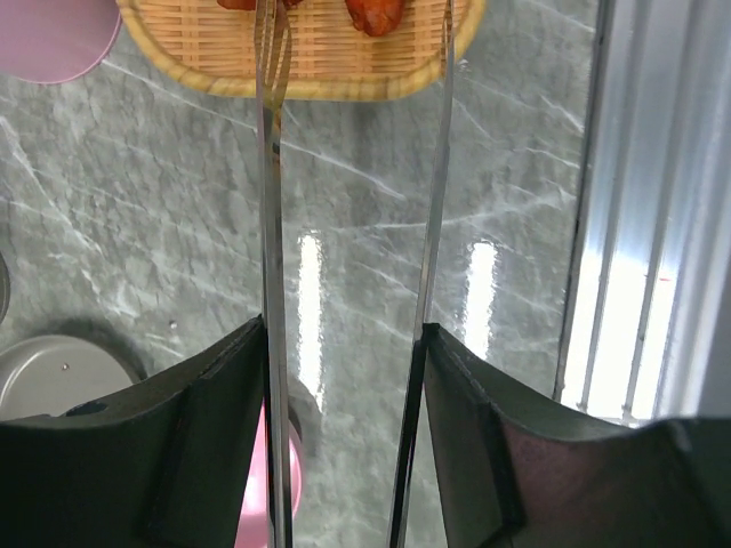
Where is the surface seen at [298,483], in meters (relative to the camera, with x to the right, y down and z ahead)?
(-0.045, 0.142, 0.305)

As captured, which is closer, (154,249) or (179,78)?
(179,78)

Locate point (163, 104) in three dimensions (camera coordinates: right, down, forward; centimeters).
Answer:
(-12.2, -10.5, 27.0)

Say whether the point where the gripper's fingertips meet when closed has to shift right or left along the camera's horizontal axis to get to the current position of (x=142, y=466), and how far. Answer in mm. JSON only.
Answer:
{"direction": "left", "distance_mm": 27}

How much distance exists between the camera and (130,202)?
11.17 inches

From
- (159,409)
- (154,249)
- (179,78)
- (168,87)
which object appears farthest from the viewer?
(154,249)

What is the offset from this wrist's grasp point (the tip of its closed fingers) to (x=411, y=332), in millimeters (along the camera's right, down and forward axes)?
(37, 19, 143)

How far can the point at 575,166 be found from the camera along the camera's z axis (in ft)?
0.871

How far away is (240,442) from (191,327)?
20.3 centimetres

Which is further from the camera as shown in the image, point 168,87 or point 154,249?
point 154,249

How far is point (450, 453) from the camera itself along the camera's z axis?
10.2 centimetres

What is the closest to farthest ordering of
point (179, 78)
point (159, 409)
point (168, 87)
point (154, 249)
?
point (159, 409), point (179, 78), point (168, 87), point (154, 249)

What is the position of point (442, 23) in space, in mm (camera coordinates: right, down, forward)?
(42, -135, 236)

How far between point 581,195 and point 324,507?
10.84 inches

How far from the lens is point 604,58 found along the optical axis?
25.2 centimetres

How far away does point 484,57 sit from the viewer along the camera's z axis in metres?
0.256

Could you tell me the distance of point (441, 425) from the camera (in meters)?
0.113

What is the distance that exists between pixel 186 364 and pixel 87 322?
0.818 feet

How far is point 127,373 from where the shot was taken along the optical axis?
0.296 metres

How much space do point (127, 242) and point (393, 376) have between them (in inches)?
7.69

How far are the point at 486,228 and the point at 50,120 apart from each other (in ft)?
0.915

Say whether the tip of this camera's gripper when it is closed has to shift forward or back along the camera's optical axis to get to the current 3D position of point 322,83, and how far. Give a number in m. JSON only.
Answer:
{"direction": "forward", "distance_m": 0.091}

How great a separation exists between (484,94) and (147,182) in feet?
0.699

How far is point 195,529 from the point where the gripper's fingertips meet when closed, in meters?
0.075

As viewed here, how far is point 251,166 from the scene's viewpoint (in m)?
0.275

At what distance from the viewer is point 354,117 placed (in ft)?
0.873

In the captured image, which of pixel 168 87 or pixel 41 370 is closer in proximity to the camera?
pixel 168 87
